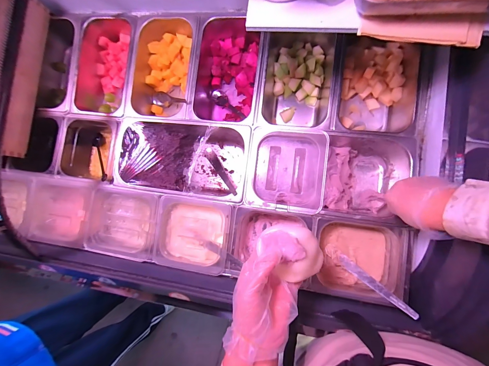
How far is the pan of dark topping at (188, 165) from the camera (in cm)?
59.1
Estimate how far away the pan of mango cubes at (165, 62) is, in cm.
60.2
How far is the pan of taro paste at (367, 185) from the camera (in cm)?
51.1
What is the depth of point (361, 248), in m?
0.45
